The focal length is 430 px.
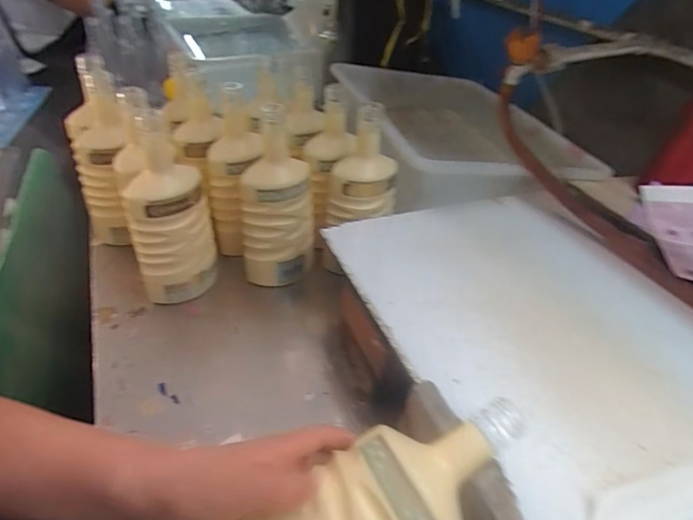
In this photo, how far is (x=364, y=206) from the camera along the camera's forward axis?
580 mm

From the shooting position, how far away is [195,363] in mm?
517

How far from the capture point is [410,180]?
0.614m

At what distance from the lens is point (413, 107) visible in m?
0.890

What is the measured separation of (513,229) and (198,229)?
0.407 meters

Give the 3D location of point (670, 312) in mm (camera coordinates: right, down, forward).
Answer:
(363, 58, 478)

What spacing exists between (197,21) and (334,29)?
0.541 m

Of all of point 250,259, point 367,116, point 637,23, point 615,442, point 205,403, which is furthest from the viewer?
point 637,23

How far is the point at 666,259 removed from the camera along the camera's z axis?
530mm

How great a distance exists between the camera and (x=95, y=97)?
1.840ft

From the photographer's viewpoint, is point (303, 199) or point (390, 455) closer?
point (390, 455)

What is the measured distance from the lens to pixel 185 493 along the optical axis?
279 millimetres

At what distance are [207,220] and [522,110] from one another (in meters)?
0.661

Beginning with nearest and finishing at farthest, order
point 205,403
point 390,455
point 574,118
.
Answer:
point 390,455 < point 205,403 < point 574,118

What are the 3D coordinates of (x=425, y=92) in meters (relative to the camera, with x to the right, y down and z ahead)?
(0.161, -0.344, 0.876)

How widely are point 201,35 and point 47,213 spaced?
0.711m

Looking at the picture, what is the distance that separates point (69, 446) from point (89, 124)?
44.7cm

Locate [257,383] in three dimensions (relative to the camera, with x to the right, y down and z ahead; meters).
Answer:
(-0.106, 0.147, 0.508)

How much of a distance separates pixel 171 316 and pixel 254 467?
33.2 cm

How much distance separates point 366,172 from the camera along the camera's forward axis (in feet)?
1.814

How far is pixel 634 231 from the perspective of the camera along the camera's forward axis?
22.98 inches

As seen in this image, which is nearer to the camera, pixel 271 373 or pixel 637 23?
pixel 271 373
